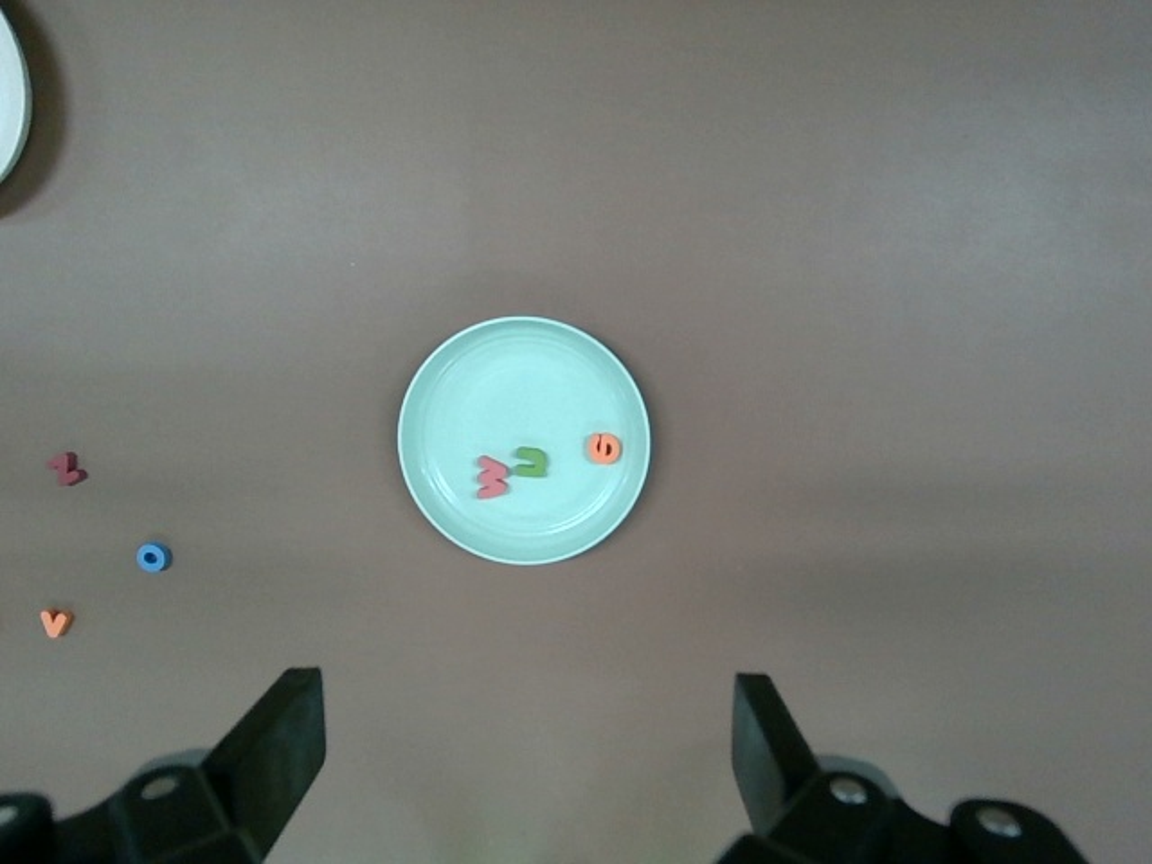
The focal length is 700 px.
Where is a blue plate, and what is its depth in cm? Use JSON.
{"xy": [510, 386], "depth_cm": 55.9}
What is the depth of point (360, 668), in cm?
61.6
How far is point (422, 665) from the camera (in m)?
0.613
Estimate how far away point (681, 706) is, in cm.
60.9
